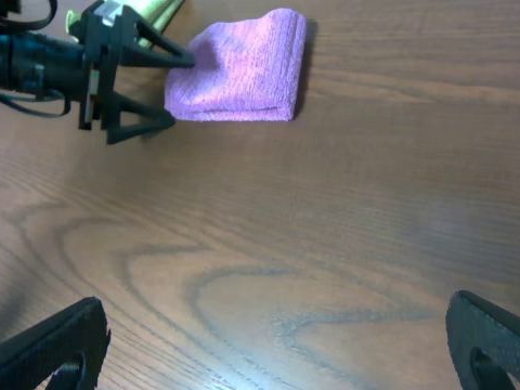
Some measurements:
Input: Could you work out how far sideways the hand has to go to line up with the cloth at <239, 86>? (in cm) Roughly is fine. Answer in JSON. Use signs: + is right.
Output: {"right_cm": -3}
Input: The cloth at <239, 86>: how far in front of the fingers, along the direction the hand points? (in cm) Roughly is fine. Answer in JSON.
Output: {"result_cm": 30}
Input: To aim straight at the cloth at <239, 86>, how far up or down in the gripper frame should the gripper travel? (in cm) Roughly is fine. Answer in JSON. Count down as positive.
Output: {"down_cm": -2}
